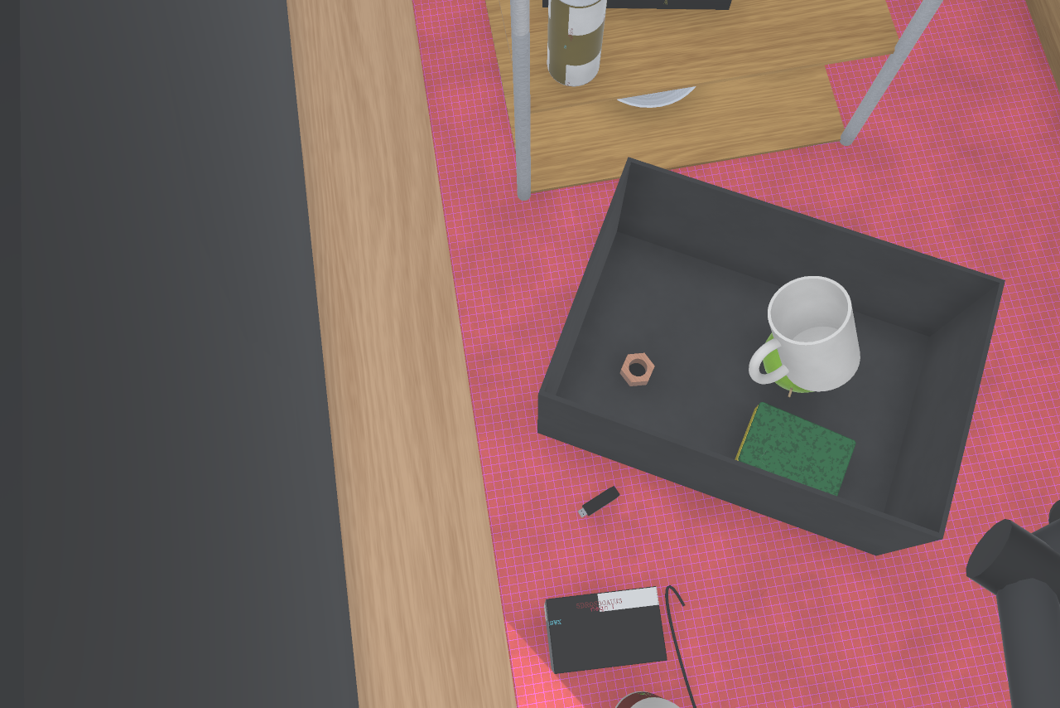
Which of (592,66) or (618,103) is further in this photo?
(618,103)

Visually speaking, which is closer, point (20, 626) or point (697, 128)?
point (20, 626)

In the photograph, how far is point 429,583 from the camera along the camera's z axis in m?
1.615

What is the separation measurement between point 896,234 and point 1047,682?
1.838 ft

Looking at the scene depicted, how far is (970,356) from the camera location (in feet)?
2.996

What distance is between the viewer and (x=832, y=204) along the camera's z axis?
1115 millimetres

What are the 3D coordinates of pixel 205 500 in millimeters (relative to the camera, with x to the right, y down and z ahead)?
(-323, 145, 942)

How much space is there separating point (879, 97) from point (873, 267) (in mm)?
208

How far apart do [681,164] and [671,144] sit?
0.029m

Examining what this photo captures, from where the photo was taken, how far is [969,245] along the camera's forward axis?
1.099 metres

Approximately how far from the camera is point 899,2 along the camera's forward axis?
119.5cm

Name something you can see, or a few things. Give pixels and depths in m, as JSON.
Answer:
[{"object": "plug", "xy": [599, 501], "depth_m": 1.006}, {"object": "box", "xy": [604, 630], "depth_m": 0.822}]

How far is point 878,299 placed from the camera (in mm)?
1026

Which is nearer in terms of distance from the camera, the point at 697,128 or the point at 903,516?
the point at 903,516

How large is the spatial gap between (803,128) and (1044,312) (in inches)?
13.59

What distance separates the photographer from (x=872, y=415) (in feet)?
3.405

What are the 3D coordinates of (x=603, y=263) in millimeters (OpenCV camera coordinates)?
(82, -102, 1062)

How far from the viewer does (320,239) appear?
5.908 ft
